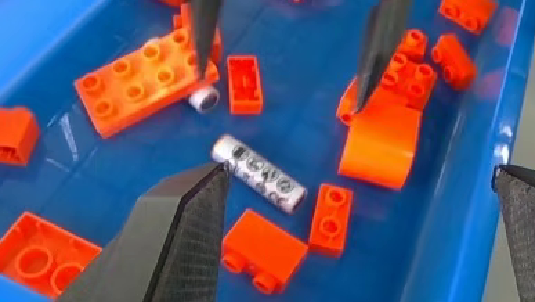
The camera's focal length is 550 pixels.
> To make the orange brick at <148, 79>'s bounding box enclose the battery at <249, 166> as well, do you extend it on the left or right side?
right
> Which of the orange brick at <148, 79> or the battery at <249, 166> survives longer if the picture is cropped upward from its bottom?
the orange brick
> Would a right-to-left scan of this photo reach the orange brick at <148, 79> before the battery at <249, 166>?
no
> Which side edge, right or left, would the blue bin at <43, 7> leave the frame through if it took the longest horizontal path out?
right
> If the blue bin at <43, 7> were knocked straight sideways toward the closer of the photo's left and right edges, which edge would it head for, left or right?
left
